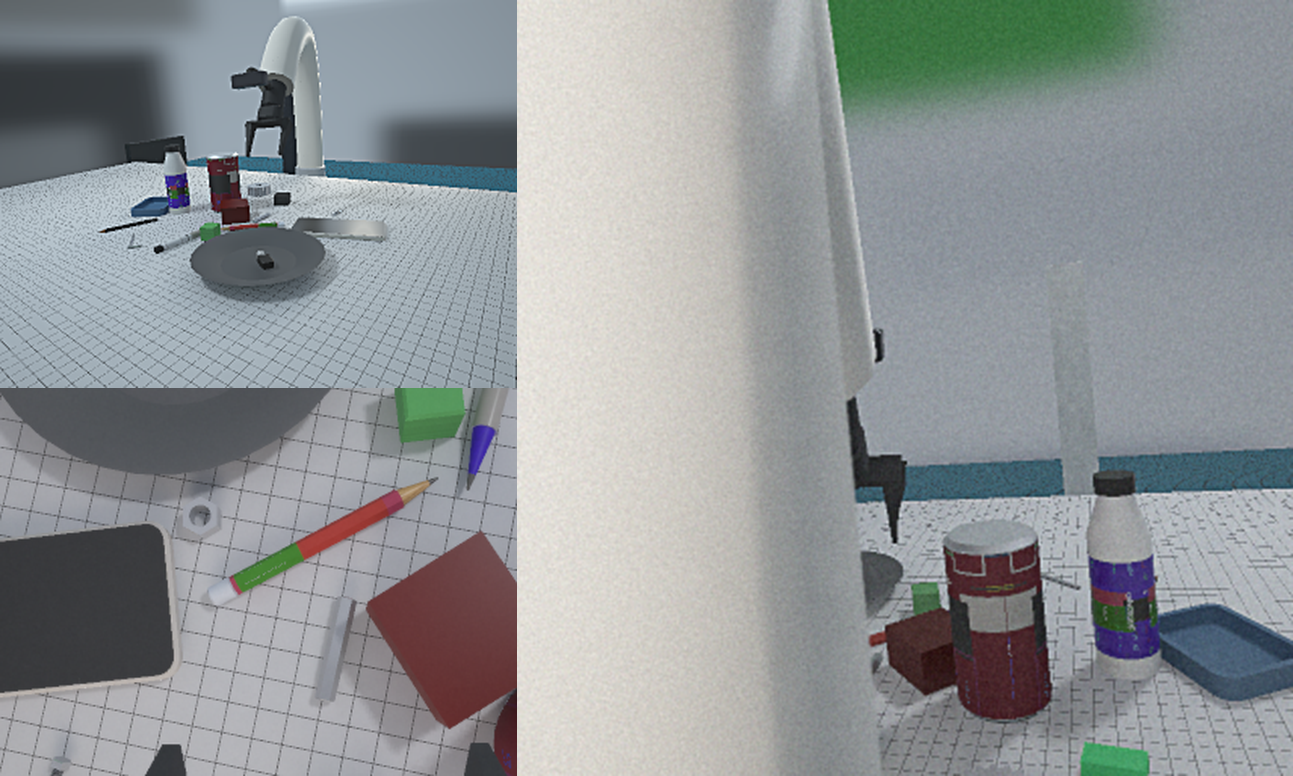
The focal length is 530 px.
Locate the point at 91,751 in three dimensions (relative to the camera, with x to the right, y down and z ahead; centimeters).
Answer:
(-7.8, 8.0, 25.4)

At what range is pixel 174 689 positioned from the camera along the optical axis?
25.1 centimetres

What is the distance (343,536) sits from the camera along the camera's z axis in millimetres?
242

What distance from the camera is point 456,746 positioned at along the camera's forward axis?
224mm

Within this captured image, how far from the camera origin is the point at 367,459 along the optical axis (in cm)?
25.2

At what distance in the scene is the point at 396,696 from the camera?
0.763ft

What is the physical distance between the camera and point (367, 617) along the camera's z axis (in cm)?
24.1

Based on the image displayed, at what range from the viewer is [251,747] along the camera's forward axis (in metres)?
0.241

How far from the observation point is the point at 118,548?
25.8 centimetres

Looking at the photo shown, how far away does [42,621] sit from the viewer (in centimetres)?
25.8
